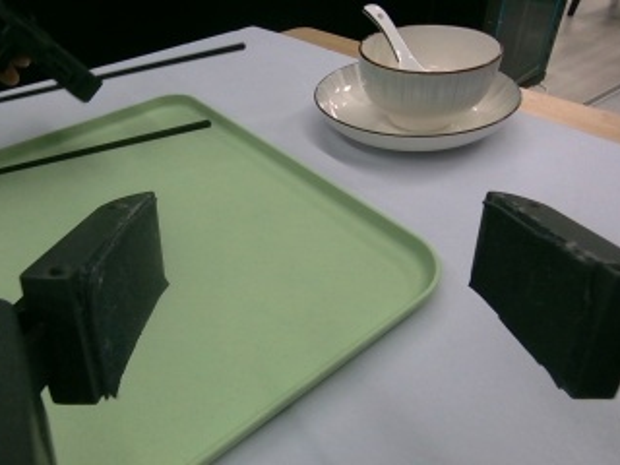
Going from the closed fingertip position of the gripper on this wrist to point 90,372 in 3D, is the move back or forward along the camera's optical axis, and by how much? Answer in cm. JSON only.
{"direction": "back", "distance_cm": 4.3}

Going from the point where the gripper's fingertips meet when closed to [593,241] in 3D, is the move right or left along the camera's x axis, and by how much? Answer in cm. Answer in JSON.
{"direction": "right", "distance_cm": 4.9}

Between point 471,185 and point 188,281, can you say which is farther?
point 471,185

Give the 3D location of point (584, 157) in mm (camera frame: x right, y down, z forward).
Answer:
(219, -60, 342)

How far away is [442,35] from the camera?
0.382 m

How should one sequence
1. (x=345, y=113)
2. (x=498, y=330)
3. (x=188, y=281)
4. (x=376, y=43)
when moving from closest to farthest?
1. (x=498, y=330)
2. (x=188, y=281)
3. (x=376, y=43)
4. (x=345, y=113)

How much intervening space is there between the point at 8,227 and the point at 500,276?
346 millimetres

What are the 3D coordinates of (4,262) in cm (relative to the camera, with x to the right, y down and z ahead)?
(-21.0, 2.1, 28.1)

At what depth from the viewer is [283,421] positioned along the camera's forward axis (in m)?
0.190

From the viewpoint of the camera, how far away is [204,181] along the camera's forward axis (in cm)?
34.2

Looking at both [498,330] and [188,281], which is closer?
[498,330]

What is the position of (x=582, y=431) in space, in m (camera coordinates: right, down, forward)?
(0.114, 0.083, 0.179)

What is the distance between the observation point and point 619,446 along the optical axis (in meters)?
0.174

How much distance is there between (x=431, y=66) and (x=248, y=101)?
0.650 feet

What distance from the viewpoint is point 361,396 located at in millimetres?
197

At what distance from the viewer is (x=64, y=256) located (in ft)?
0.231

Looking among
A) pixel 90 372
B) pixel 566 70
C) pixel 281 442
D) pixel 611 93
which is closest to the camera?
pixel 90 372

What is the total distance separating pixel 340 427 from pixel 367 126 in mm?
270

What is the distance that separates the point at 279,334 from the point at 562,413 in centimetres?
13.4

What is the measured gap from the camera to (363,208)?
0.289 metres

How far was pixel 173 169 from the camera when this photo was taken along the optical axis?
35.9cm

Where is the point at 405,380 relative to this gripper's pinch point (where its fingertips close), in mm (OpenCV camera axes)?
(40, 64, 89)

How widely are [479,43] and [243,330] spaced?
0.311 meters

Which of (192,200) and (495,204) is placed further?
(192,200)

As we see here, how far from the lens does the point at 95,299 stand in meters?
0.069

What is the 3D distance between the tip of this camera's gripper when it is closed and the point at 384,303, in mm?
132

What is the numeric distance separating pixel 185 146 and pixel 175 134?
0.029 metres
